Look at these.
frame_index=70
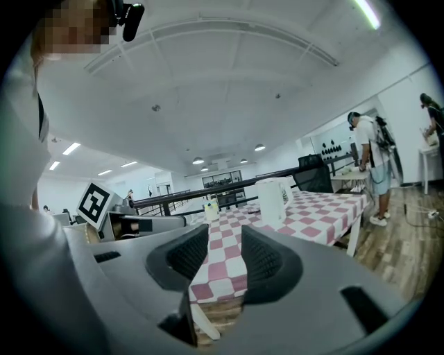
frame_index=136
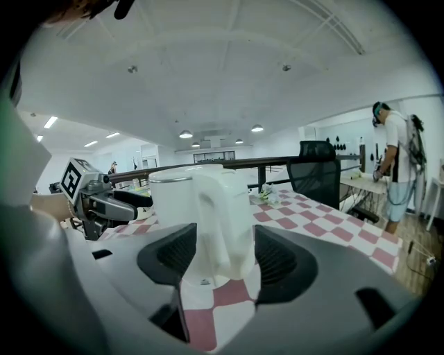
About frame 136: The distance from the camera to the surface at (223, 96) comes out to 3.35 meters.
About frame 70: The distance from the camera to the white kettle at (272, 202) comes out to 0.52 meters.
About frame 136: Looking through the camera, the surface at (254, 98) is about 3.49 meters away.
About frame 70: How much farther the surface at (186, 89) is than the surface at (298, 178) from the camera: 1.13 meters.
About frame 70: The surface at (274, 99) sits 3.02 meters from the camera.
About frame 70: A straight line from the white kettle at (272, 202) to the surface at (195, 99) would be 3.35 meters long.
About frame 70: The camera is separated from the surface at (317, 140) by 3.94 meters.
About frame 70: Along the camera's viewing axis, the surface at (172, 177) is 5.58 meters out.
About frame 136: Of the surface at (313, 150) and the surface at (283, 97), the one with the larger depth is the surface at (283, 97).
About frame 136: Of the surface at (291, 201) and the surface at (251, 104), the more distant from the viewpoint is the surface at (251, 104).
